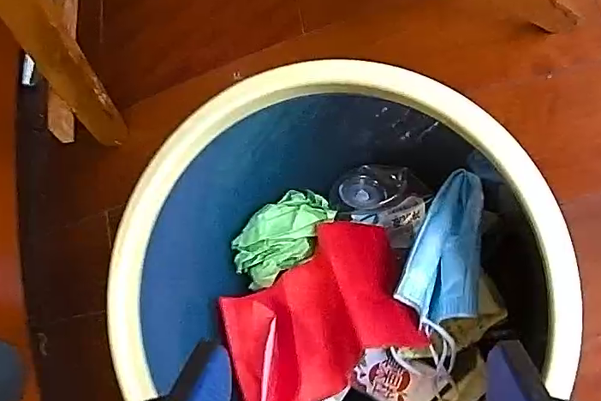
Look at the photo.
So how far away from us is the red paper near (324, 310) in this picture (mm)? 312 millimeters.
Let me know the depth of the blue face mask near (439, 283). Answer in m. 0.282 meters.
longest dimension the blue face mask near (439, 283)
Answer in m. 0.080 meters.
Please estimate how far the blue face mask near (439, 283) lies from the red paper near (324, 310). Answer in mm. 74 millimeters.
